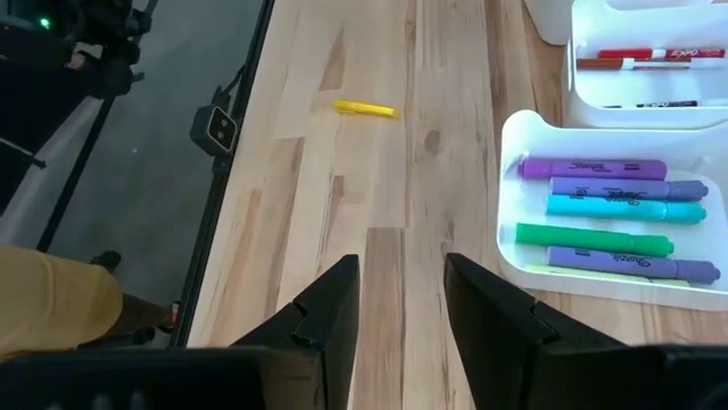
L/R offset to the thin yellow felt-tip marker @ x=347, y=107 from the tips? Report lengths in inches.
left: 1.6 in
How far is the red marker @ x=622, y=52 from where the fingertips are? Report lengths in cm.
40.8 cm
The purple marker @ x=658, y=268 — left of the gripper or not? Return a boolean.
false
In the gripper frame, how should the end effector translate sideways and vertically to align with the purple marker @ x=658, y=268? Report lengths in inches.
right: 8.4 in and down: 3.6 in
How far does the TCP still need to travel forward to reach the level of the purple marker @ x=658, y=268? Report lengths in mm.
156 mm
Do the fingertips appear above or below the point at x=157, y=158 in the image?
below
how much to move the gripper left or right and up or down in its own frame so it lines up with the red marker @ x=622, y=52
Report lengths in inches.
right: 9.8 in and up: 2.7 in
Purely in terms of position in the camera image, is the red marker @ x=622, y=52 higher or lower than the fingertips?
higher
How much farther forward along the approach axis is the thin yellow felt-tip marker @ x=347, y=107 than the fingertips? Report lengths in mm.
362 mm
